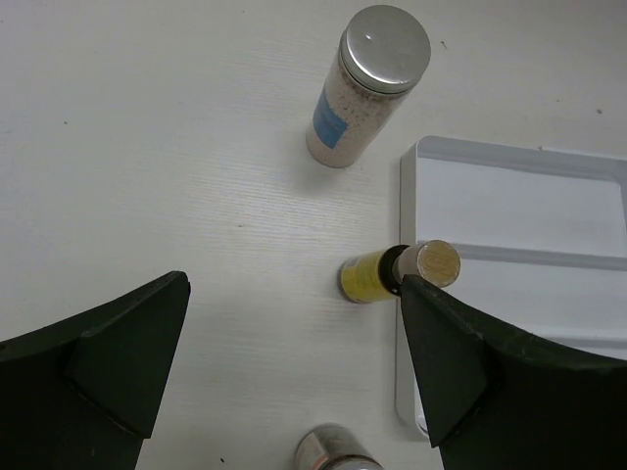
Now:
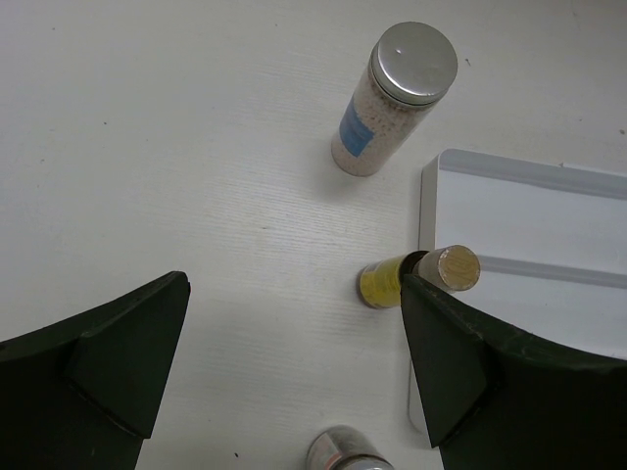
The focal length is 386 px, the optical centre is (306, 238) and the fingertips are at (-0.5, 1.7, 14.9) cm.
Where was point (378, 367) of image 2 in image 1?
[364, 363]
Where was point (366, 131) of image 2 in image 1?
[340, 122]
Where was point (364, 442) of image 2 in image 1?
[352, 440]
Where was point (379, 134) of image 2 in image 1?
[353, 125]
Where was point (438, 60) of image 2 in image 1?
[410, 45]
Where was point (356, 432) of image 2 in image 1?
[343, 430]
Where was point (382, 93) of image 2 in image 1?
[353, 82]
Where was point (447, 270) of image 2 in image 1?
[426, 267]
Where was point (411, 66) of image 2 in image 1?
[382, 52]
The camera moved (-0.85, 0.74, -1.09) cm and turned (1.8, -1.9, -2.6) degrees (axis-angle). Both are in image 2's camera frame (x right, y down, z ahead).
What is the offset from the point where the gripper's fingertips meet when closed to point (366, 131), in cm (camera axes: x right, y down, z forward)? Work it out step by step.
Match in image 1: (340, 122)
Lens distortion: small
Corrected for the turn = (340, 122) rotated by (-1.8, 1.9, 2.6) degrees = (358, 137)
Shift in x = 358 - 366 = -8 px, too small to triangulate
Estimated depth ~ 30.8 cm
Right of the camera = (x - centre x) * depth / focal length = (366 - 306) * 30.8 / 386 = 4.8 cm
Down from the camera = (y - centre y) * depth / focal length = (131 - 238) * 30.8 / 386 = -8.5 cm
From the fingertips = (right, down, depth) - fingertips = (4.8, -8.5, 30.8) - (-0.5, 1.7, 14.9) = (5.3, -10.2, 15.9) cm
Between the fingers? no
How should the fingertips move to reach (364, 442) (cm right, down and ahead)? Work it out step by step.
Match in image 1: (352, 440)
Lens distortion: small
Corrected for the turn = (352, 440) rotated by (-1.8, 1.9, 2.6) degrees = (356, 459)
Shift in y = 459 - 442 = 17 px
Pixels from centre = 459 - 238 = 221 px
Depth = (focal length * move down - pixels from centre * move ahead) / shift = (386 * 0.74 - 221 * (-1.09)) / 17 = (285.64 - (-240.89)) / 17 = 526.53 / 17 = 31.0 cm
Right of the camera ~ 4.8 cm
Down from the camera ~ 16.5 cm
From the fingertips = (right, down, depth) - fingertips = (4.8, 16.5, 31.0) - (-0.5, 1.7, 14.9) = (5.3, 14.8, 16.1) cm
Between the fingers? no
